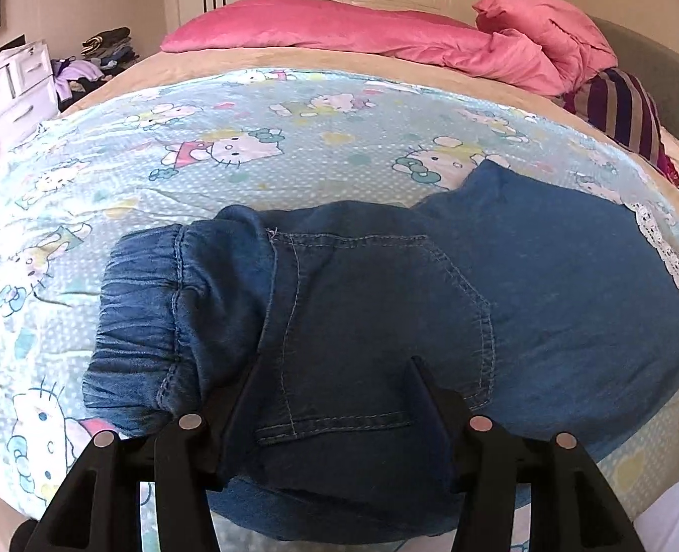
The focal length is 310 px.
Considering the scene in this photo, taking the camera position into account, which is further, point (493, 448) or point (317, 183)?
point (317, 183)

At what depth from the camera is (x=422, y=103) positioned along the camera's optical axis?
38.3 cm

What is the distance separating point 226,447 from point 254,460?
0.118 ft

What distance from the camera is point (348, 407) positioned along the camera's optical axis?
0.108m

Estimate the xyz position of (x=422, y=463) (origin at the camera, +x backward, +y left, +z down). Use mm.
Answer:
(-96, -31, 69)

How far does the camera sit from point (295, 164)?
0.249 m

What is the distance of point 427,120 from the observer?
33.7 centimetres

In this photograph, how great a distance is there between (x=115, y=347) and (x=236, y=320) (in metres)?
0.051

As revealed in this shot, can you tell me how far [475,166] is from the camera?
271 millimetres

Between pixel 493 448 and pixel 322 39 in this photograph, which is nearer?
pixel 493 448

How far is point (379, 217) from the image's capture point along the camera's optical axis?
170 millimetres

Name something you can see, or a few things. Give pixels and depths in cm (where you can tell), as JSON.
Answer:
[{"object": "white lace hem", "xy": [665, 252]}, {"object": "light-blue cartoon-cat sheet", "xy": [137, 167], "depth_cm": 24.2}, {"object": "striped cloth", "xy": [625, 106]}]

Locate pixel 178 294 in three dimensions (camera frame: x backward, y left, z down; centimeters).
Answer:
(-10.8, 6.3, 0.7)

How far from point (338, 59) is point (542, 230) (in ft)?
2.091

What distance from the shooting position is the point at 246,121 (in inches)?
12.04

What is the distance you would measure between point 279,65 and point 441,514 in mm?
717

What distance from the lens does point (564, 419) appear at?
106mm

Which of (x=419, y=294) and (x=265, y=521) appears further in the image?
(x=419, y=294)
